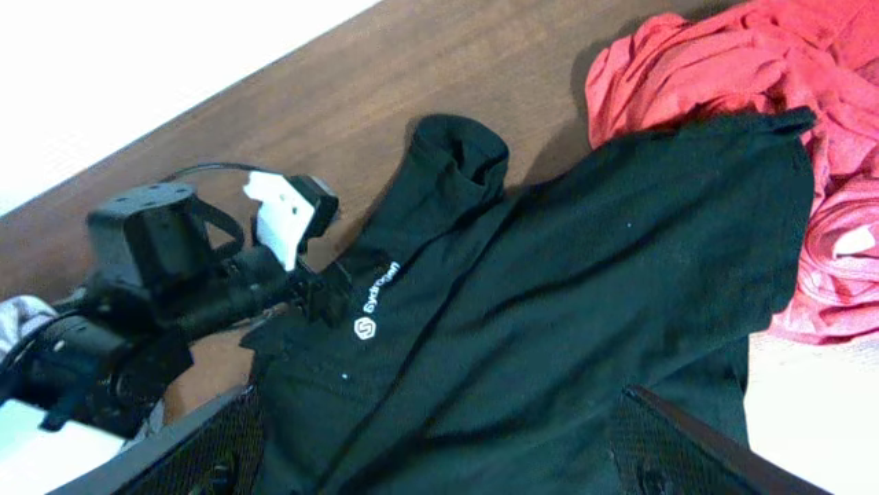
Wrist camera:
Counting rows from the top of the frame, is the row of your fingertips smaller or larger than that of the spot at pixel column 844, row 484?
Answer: smaller
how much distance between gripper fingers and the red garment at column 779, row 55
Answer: approximately 44.2 cm
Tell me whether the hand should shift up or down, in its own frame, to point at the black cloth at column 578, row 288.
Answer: down
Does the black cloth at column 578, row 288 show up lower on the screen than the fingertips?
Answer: no
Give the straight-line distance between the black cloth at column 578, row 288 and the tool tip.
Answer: approximately 32.6 cm
